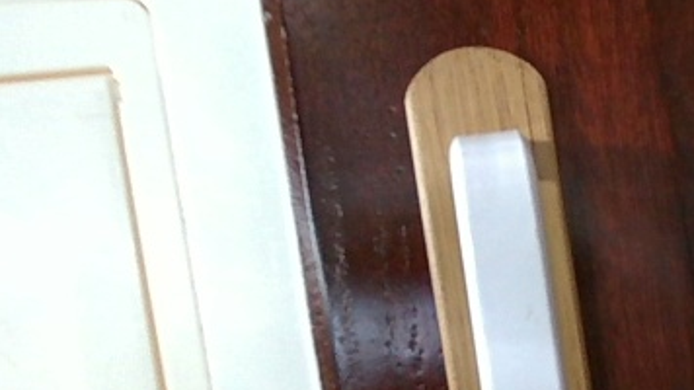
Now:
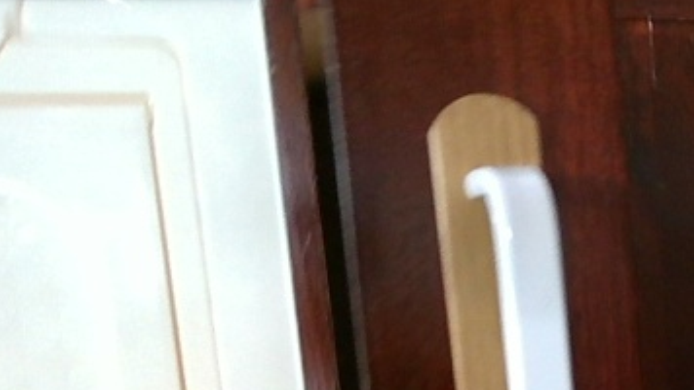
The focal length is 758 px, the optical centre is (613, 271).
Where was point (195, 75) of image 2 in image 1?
[170, 34]
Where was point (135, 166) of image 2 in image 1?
[101, 161]
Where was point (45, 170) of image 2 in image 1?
out of view
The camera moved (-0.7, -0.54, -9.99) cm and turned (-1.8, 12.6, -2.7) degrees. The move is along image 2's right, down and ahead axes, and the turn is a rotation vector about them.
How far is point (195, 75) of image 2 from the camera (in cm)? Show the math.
Match in image 1: (170, 34)
Lens distortion: small
Without the rotation = (170, 34) rotated by (1.8, -12.6, 2.7) degrees = (-83, -66)
Disparity in x = -83 − 195 = -278 px
Pixels from centre = -83 − 613 = -696 px
Depth = (focal length × move right − pixels from centre × move ahead) ÷ disparity = (758 × (-0.7) − (-696) × (-9.99)) ÷ (-278) = (-530.6 − 6953.04) ÷ (-278) = -7483.64 ÷ (-278) = 26.9 cm
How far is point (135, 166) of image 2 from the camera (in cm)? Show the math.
Match in image 1: (101, 161)
Lens distortion: small
Without the rotation = (101, 161) rotated by (1.8, -12.6, 2.7) degrees = (-186, 77)
Disparity in x = -186 − 135 = -321 px
Pixels from centre = -186 − 613 = -799 px
Depth = (focal length × move right − pixels from centre × move ahead) ÷ disparity = (758 × (-0.7) − (-799) × (-9.99)) ÷ (-321) = (-530.6 − 7982.01) ÷ (-321) = -8512.61 ÷ (-321) = 26.5 cm
